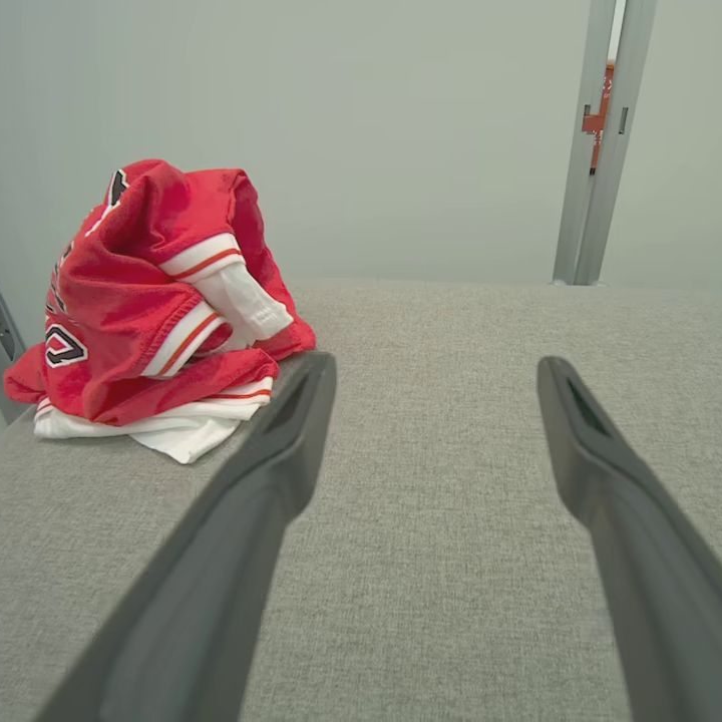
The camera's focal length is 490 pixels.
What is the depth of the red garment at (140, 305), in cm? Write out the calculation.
Physical span: about 12.3 cm
Edges: (105, 197), (173, 406)
Apparent span = sqrt((173 - 105)^2 + (406 - 197)^2) = 220 px
Depth = focal length * physical span / apparent span = 490 * 12.3 / 220 = 27.4 cm
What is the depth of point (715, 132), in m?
0.67
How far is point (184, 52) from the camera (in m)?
0.65
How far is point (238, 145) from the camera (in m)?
0.71
